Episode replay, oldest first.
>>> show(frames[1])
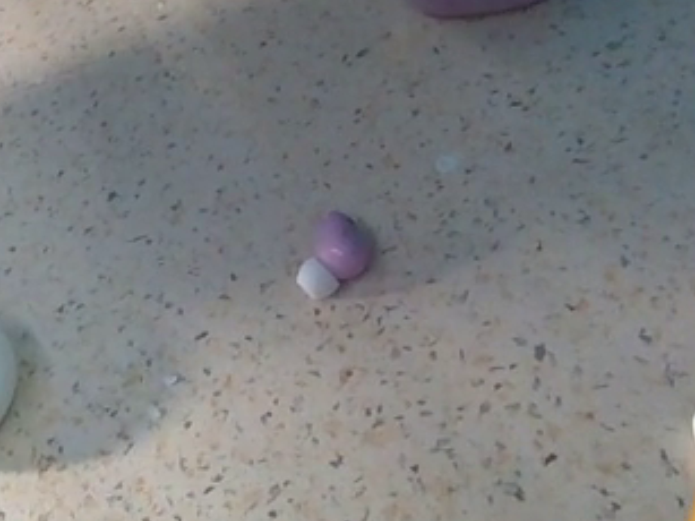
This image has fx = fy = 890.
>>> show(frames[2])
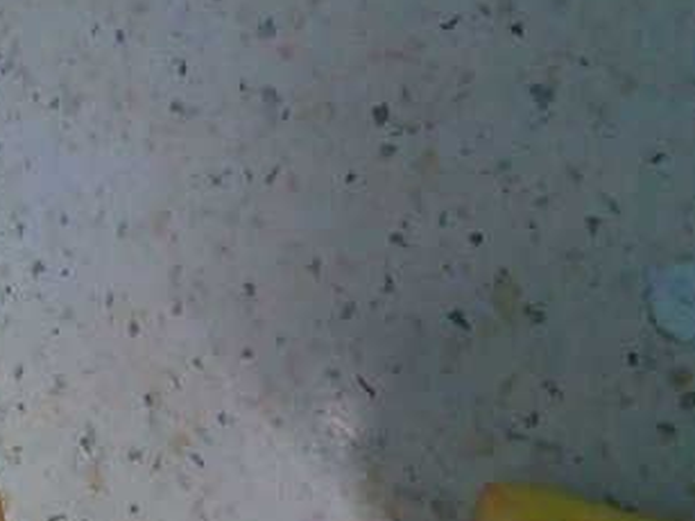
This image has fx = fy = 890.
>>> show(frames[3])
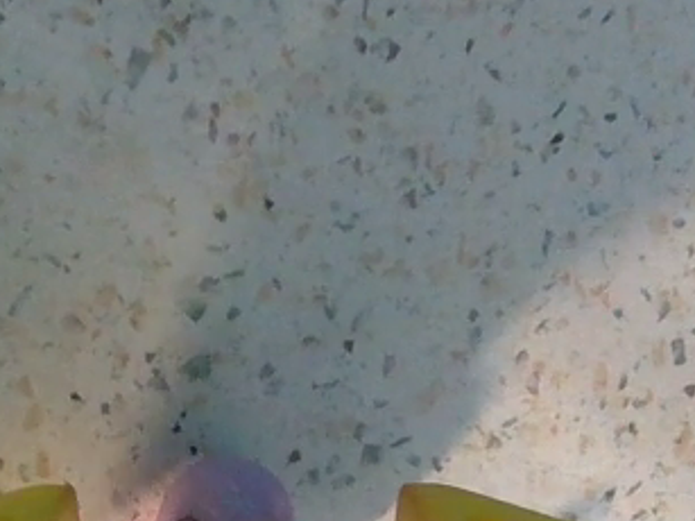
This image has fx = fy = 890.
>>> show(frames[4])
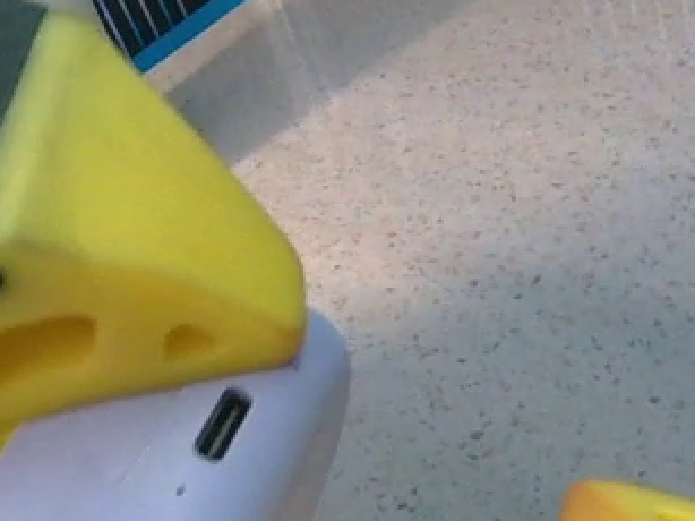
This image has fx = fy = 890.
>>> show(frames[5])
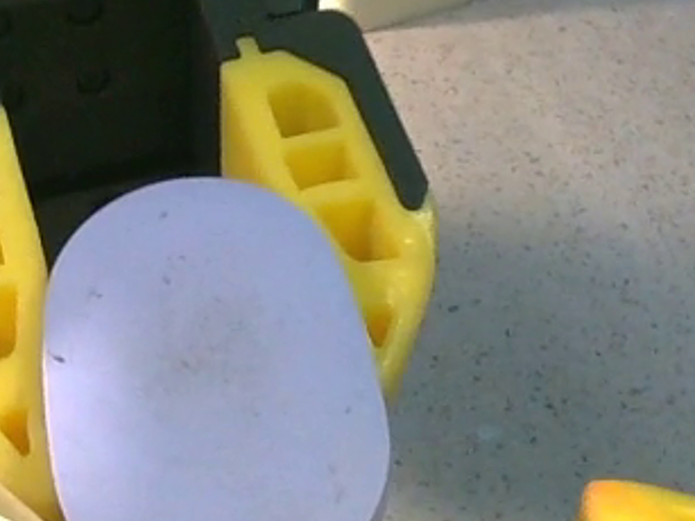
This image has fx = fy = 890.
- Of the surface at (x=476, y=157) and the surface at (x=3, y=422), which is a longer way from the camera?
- The surface at (x=476, y=157) is deeper.
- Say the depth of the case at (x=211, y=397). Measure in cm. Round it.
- Approximately 10 cm.
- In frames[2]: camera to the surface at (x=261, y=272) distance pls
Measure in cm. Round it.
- 12 cm or so.
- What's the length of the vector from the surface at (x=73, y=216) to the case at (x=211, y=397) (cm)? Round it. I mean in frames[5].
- ~9 cm
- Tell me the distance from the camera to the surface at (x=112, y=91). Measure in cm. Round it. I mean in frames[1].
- Roughly 34 cm from the viewpoint.
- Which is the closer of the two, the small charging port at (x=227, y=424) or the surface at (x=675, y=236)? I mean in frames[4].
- Going with the small charging port at (x=227, y=424).
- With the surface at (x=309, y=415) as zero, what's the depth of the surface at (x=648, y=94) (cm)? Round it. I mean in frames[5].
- Around 44 cm deeper.
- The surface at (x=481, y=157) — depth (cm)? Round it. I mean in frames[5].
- Close to 50 cm.
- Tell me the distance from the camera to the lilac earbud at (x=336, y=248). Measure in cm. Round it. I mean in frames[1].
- Approximately 26 cm.
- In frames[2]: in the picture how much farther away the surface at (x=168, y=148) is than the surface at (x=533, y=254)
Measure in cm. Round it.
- My estimate is 3 cm.
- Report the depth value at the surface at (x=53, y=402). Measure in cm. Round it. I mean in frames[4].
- It's roughly 8 cm from the lens.
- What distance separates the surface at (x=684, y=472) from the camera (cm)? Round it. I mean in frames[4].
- Its depth is about 31 cm.
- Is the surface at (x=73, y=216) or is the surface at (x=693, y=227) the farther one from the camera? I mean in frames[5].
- Farther: the surface at (x=693, y=227)
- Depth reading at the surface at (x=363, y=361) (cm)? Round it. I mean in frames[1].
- 25 cm from the camera.
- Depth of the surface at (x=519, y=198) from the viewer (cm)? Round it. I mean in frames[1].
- 28 cm.
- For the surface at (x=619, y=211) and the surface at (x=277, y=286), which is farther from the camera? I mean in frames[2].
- The farther one is the surface at (x=277, y=286).
